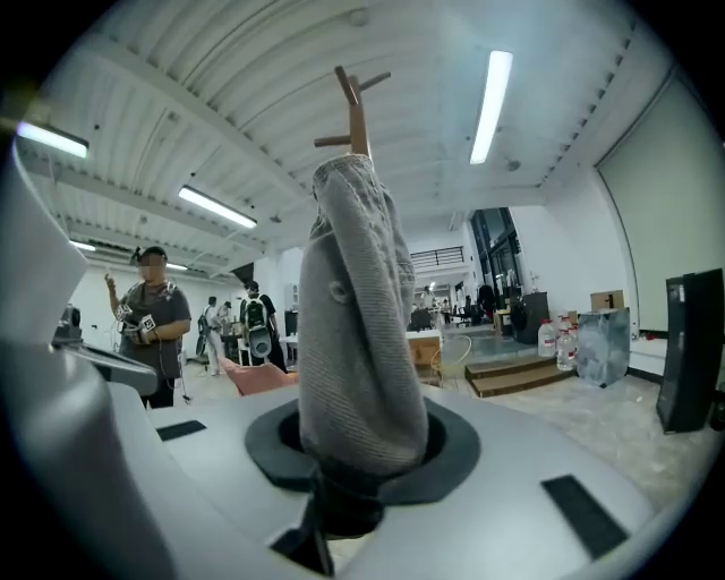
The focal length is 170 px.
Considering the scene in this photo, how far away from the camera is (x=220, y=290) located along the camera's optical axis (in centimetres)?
474.7

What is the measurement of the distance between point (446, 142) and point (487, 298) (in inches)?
249.44

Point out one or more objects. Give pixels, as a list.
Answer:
- grey fabric (358, 330)

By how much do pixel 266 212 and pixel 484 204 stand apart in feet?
13.382

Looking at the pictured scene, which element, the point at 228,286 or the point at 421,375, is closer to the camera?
the point at 421,375

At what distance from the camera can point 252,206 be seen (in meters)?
2.536

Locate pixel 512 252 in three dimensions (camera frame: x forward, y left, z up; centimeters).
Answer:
(431.4, -459.7, 120.8)

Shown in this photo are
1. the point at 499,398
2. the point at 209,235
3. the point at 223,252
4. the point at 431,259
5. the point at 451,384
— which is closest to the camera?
the point at 499,398

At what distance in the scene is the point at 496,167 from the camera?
1962mm

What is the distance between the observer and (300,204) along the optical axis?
107.74 inches

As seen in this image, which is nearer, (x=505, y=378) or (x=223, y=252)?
(x=505, y=378)

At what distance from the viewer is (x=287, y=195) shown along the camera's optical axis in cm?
244.7

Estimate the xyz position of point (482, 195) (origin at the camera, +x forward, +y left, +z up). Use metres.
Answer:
(2.623, -2.204, 1.800)

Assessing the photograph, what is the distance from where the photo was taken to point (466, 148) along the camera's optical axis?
1717 millimetres

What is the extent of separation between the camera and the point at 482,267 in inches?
249.99

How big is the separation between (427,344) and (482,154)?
8.306 feet

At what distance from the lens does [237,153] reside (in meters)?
1.459

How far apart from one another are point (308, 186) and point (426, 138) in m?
1.805
